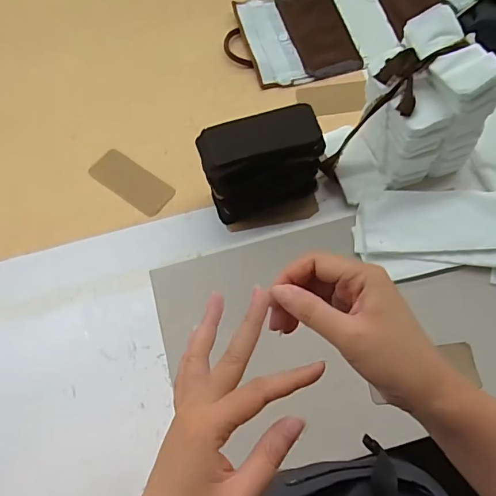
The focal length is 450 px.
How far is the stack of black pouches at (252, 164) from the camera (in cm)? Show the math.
Endpoints: (205, 177), (324, 141)
Actual size ≈ 20.6 cm
Size in pixels = √((324 − 205)² + (177 − 141)²) = 124 px
Distance from the camera = focal length × actual size ÷ size in pixels = 450 × 20.6 ÷ 124 = 74.8 cm
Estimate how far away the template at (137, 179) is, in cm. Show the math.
Endpoints: (98, 159), (164, 206)
Actual size ≈ 15.1 cm
Size in pixels = √((164 − 98)² + (206 − 159)²) = 81 px
Distance from the camera = focal length × actual size ÷ size in pixels = 450 × 15.1 ÷ 81 = 83.9 cm
